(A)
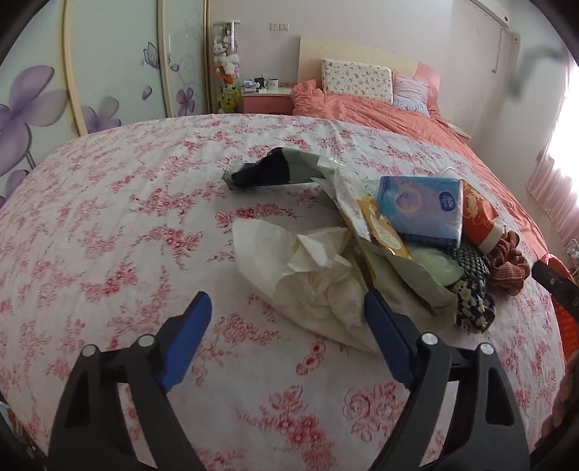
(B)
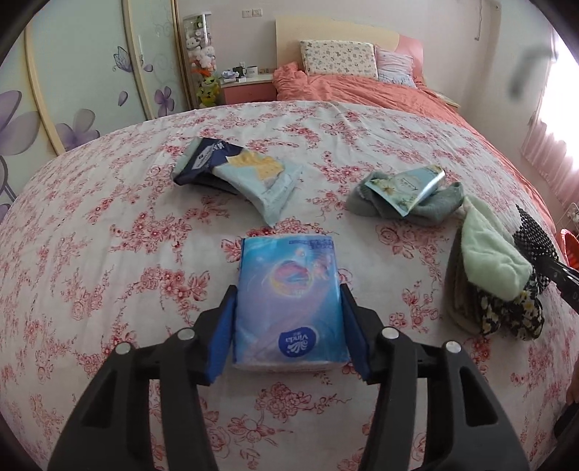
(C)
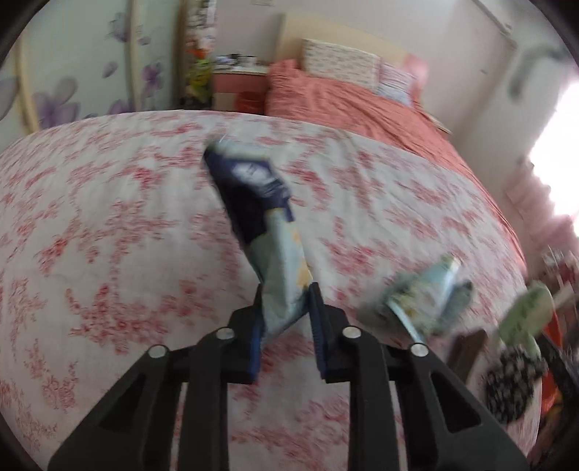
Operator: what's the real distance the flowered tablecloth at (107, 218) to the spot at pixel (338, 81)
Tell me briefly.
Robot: Around 1900 millimeters.
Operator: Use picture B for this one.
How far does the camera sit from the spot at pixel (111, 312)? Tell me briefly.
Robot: Roughly 113 millimeters from the viewpoint.
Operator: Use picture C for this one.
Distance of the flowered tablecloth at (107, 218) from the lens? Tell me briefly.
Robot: Close to 142 millimeters.
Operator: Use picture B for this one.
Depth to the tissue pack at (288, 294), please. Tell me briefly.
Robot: It's roughly 106 millimeters from the lens.
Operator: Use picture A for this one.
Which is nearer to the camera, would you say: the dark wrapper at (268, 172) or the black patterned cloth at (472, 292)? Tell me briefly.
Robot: I'd say the black patterned cloth.
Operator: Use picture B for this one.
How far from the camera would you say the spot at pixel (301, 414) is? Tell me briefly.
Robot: Around 86 millimeters.
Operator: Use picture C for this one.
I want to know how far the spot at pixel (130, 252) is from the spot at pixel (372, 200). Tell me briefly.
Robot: Around 222 millimeters.
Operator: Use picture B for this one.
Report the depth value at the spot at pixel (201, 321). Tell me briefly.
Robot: The depth is 84 millimeters.
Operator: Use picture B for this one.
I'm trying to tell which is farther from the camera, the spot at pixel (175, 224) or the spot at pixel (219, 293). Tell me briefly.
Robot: The spot at pixel (175, 224), I'd say.
